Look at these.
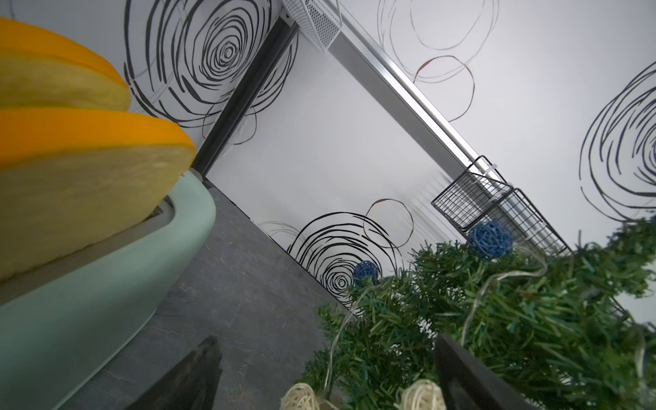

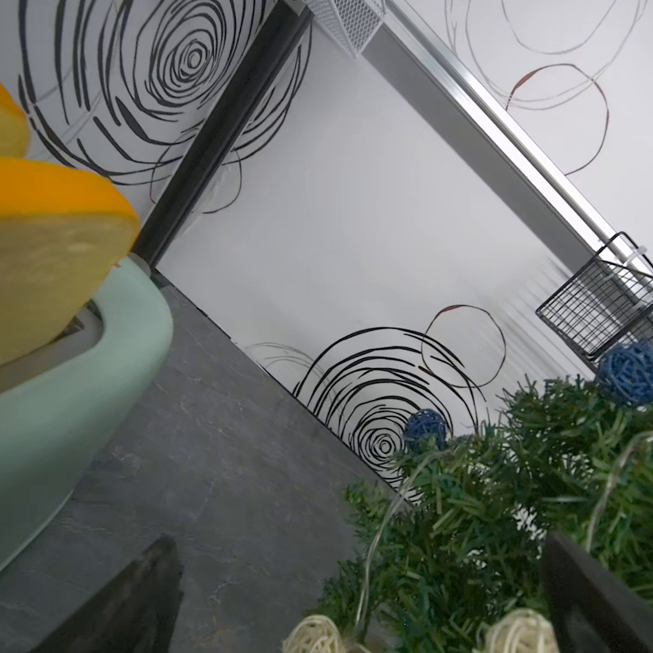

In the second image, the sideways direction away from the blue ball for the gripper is left.
